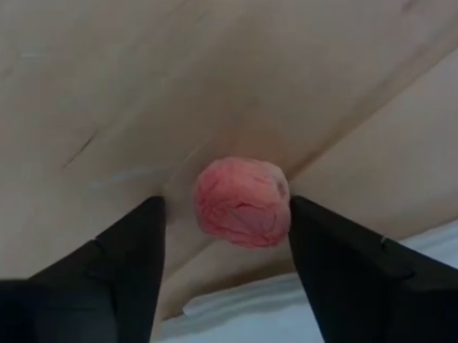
**Question:** To reach the little pink-red toy, how far do I go left or right, up or down, forward or back in centimetres? Roughly is fine. Spell it out.
**Answer:** right zero centimetres, then up two centimetres, then back two centimetres

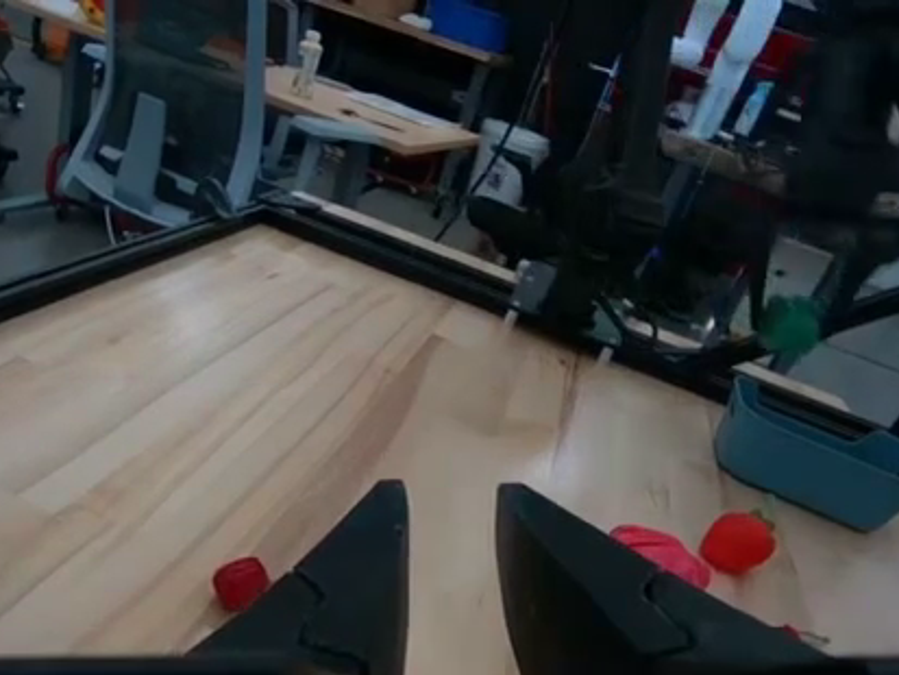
**Question:** To reach the red toy fruit @ column 739, row 543, how far do I go left or right, up or down, forward or back in centimetres? Roughly is fine. Spell it out.
**Answer:** right twenty-two centimetres, then down nineteen centimetres, then forward thirty-one centimetres

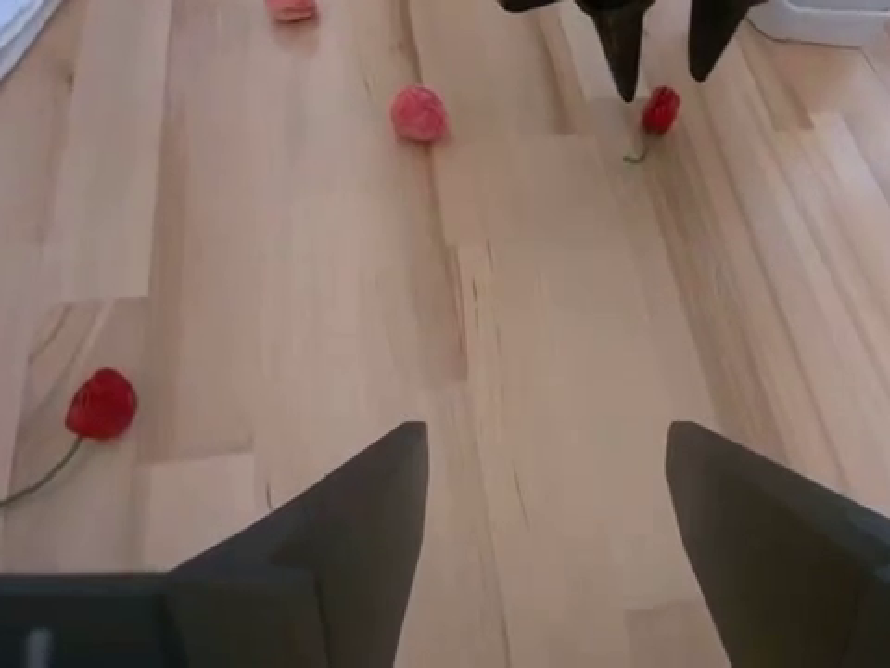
**Question:** To reach the stem @ column 28, row 490, how far do I go left or right, up or down, forward or back in centimetres? Roughly is fine. Spell it out.
**Answer:** left twenty centimetres, then down eight centimetres, then forward ten centimetres

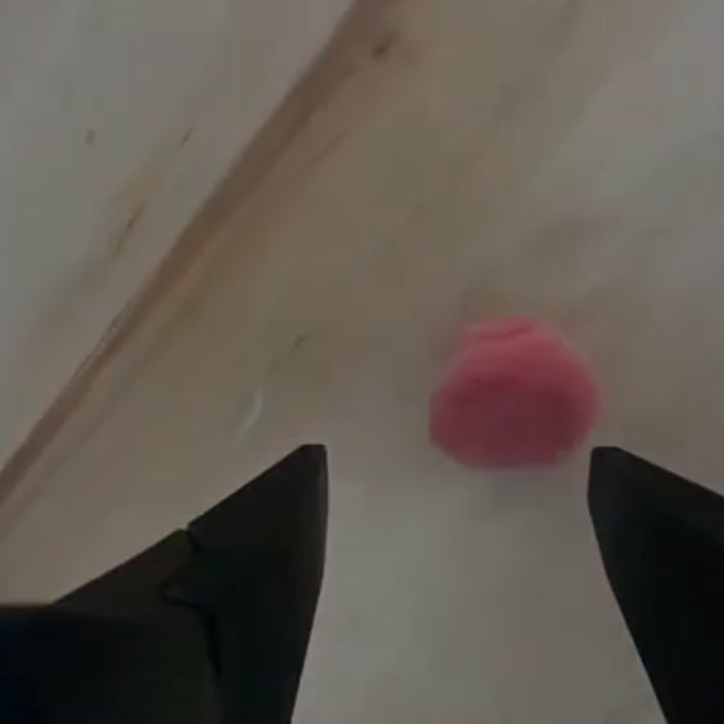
**Question:** To reach the little pink-red toy, how far do I go left or right, up or down, forward or back in centimetres? Roughly is fine. Spell it out.
**Answer:** right one centimetre, then up one centimetre, then forward one centimetre

